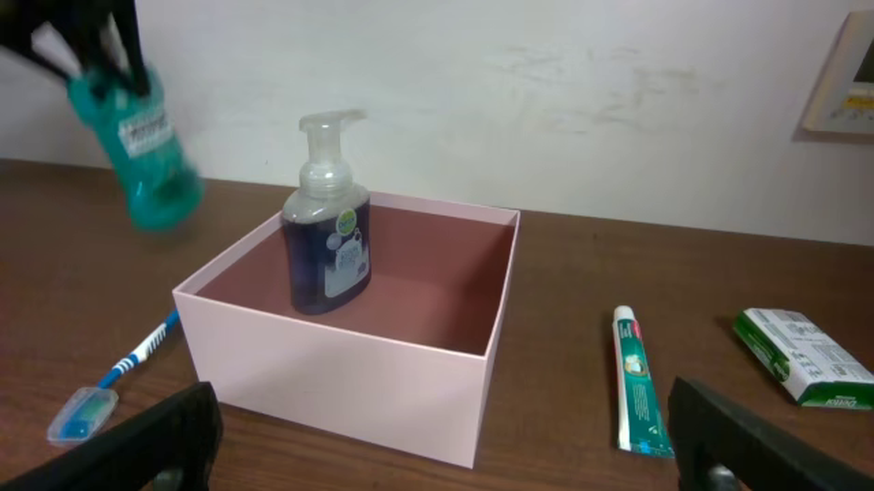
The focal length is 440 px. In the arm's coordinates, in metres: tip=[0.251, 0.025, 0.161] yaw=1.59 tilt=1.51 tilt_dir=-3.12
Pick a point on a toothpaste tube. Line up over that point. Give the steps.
Toothpaste tube: at (645, 438)
Where the gripper would land: below the picture
Error right in the picture ~ 0.143 m
Error up in the picture ~ 0.124 m
Picture right, in the arm's axes = (cos(yaw), sin(yaw)) = (cos(1.59), sin(1.59)) = (-0.019, 1.000)
Picture up, in the arm's axes = (-sin(yaw), cos(yaw)) = (-1.000, -0.019)
Move = error right * picture right + error up * picture up = 0.143 * (-0.019, 1.000) + 0.124 * (-1.000, -0.019) = (-0.127, 0.141) m
Target = tip + move = (0.251, 0.025) + (-0.127, 0.141) = (0.124, 0.166) m
Length of the move = sqrt((-0.127)**2 + 0.141**2) = 0.190 m
Lined up already (within 0.02 m)? 0.190 >= 0.02, so no
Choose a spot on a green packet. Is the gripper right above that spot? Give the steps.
Green packet: at (826, 381)
Where the gripper would land: below the picture
Error right in the picture ~ 0.283 m
Error up in the picture ~ 0.163 m
Picture right, in the arm's axes = (cos(yaw), sin(yaw)) = (cos(1.59), sin(1.59)) = (-0.019, 1.000)
Picture up, in the arm's axes = (-sin(yaw), cos(yaw)) = (-1.000, -0.019)
Move = error right * picture right + error up * picture up = 0.283 * (-0.019, 1.000) + 0.163 * (-1.000, -0.019) = (-0.168, 0.280) m
Target = tip + move = (0.251, 0.025) + (-0.168, 0.280) = (0.083, 0.305) m
Length of the move = sqrt((-0.168)**2 + 0.280**2) = 0.327 m
Lined up (within 0.02 m)? 0.327 >= 0.02, so no
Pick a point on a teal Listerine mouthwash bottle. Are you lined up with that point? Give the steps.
Teal Listerine mouthwash bottle: at (126, 116)
Where the gripper would land: below the picture
Error right in the picture ~ -0.254 m
Error up in the picture ~ 0.297 m
Picture right, in the arm's axes = (cos(yaw), sin(yaw)) = (cos(1.59), sin(1.59)) = (-0.019, 1.000)
Picture up, in the arm's axes = (-sin(yaw), cos(yaw)) = (-1.000, -0.019)
Move = error right * picture right + error up * picture up = -0.254 * (-0.019, 1.000) + 0.297 * (-1.000, -0.019) = (-0.292, -0.260) m
Target = tip + move = (0.251, 0.025) + (-0.292, -0.260) = (-0.041, -0.235) m
Length of the move = sqrt((-0.292)**2 + (-0.260)**2) = 0.391 m
Lined up (within 0.02 m)? 0.391 >= 0.02, so no
